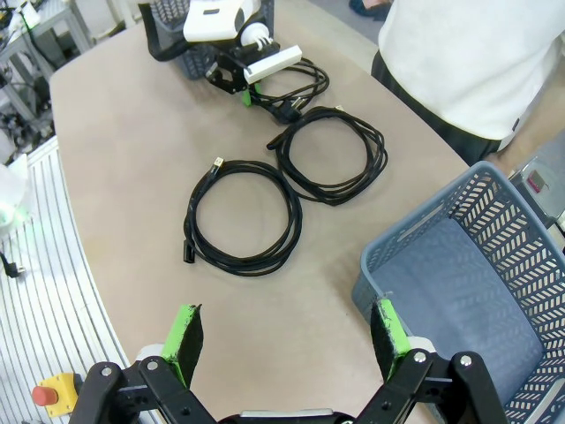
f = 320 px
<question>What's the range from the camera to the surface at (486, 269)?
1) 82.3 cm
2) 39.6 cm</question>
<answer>2</answer>
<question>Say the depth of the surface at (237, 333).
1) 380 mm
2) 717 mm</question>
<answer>1</answer>
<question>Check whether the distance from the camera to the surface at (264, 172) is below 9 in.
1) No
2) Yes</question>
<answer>1</answer>
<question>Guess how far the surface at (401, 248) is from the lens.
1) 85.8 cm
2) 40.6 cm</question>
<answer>2</answer>
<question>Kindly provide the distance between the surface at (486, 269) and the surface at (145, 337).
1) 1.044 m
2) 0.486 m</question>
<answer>2</answer>
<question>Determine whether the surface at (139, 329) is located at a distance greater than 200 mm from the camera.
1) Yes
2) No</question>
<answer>1</answer>
